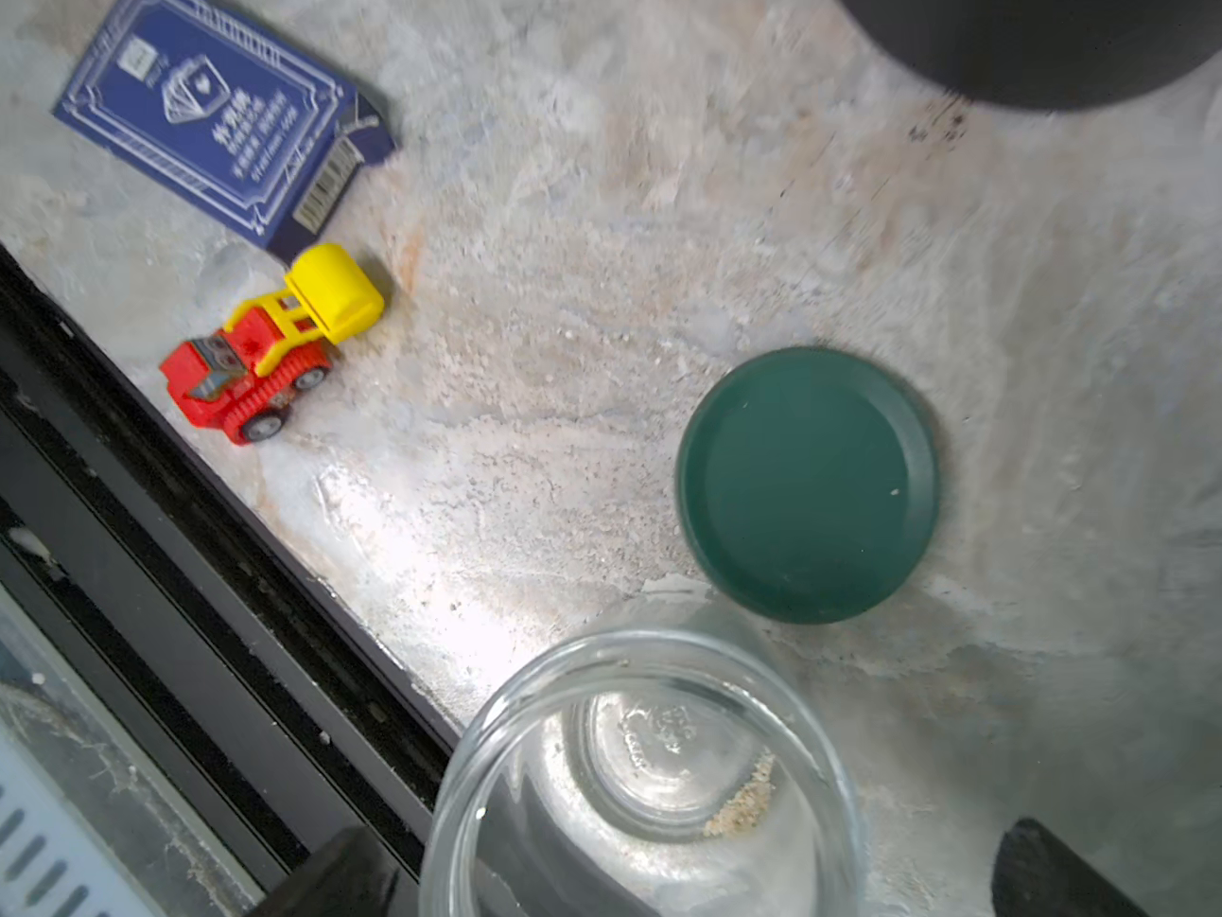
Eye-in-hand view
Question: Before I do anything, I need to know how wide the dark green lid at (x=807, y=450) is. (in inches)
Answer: 3.2 inches

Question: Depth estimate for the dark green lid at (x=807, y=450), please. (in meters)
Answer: 0.199 meters

